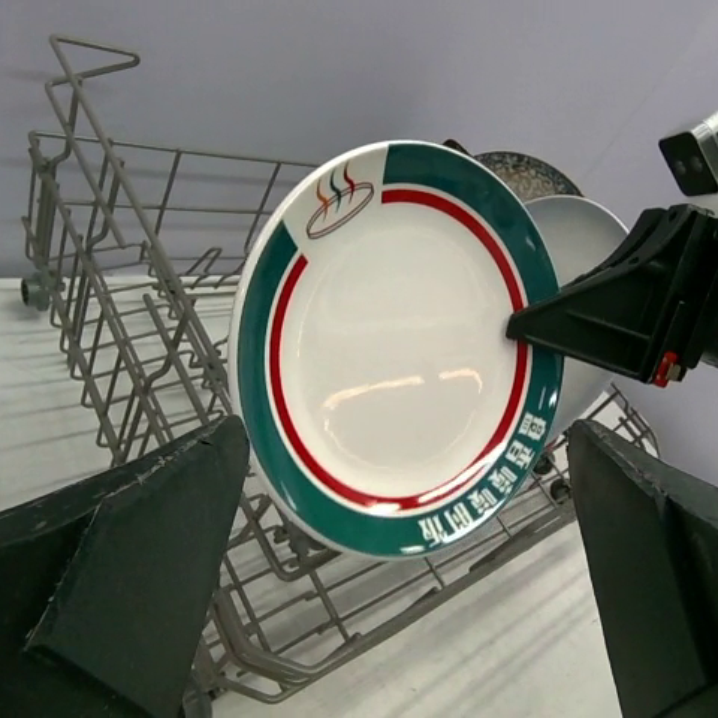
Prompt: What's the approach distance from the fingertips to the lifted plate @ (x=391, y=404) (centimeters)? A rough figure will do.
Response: 10 centimeters.

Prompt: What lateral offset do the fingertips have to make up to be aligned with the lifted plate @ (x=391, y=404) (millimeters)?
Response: 13 millimeters to the left.

